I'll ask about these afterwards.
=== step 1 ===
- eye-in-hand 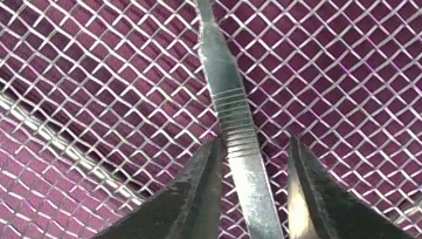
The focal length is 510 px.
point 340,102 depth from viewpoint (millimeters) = 147
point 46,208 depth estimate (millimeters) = 177
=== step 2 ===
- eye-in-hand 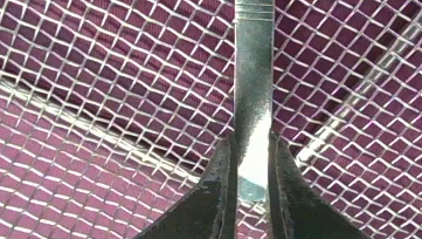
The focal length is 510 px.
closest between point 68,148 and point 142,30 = point 142,30
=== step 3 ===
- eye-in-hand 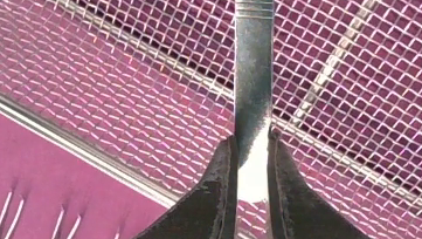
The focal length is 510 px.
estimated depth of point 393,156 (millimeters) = 231
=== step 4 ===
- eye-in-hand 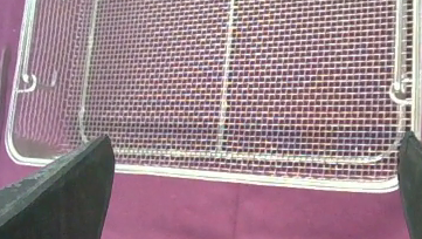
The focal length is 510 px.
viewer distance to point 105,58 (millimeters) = 512
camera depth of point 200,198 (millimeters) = 442
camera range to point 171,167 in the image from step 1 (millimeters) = 168
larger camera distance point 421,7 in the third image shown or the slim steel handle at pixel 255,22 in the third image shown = point 421,7 in the third image shown
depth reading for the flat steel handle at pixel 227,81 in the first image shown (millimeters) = 149
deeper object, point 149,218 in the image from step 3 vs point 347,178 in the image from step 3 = point 149,218 in the image from step 3
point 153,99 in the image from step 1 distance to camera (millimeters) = 156
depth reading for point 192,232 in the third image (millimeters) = 82
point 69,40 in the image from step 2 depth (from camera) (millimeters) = 152
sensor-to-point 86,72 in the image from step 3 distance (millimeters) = 265
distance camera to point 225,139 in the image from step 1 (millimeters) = 153
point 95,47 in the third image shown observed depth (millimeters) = 254
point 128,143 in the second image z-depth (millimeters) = 170
